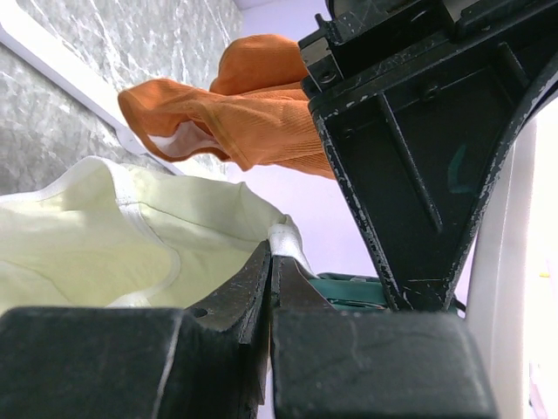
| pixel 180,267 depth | 18.1 centimetres |
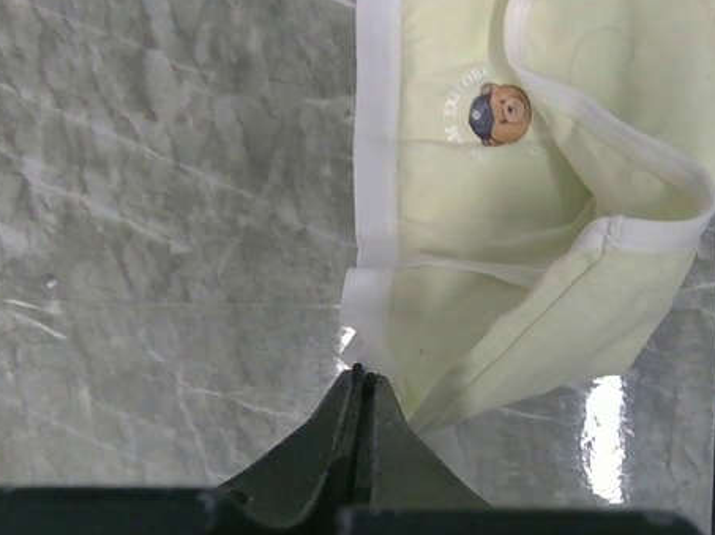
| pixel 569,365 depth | 15.6 centimetres |
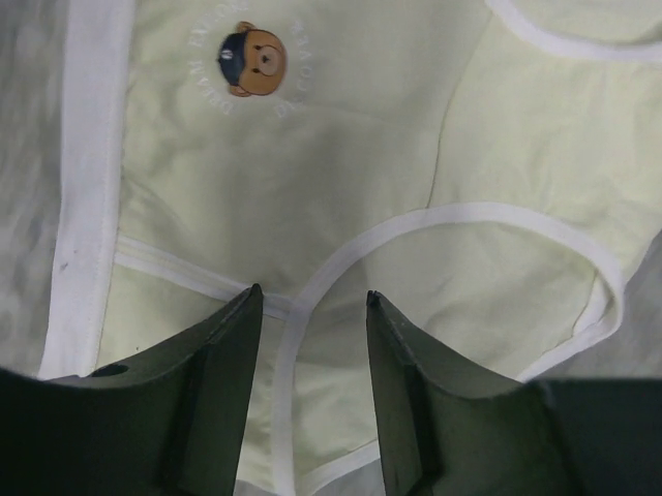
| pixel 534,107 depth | 15.4 centimetres |
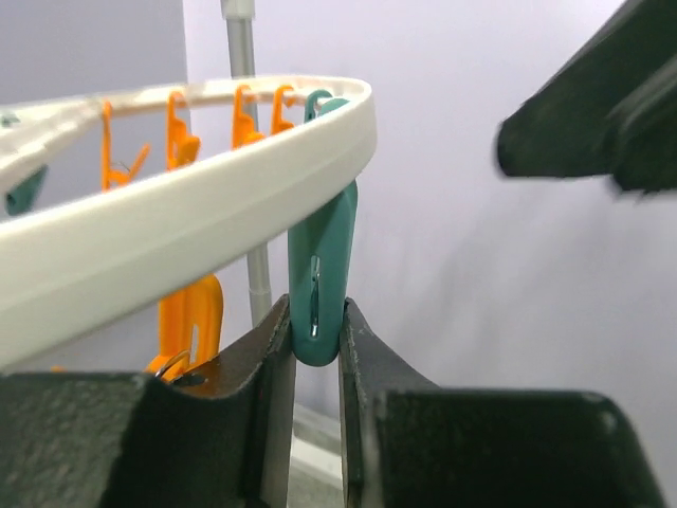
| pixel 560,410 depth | 3.3 centimetres |
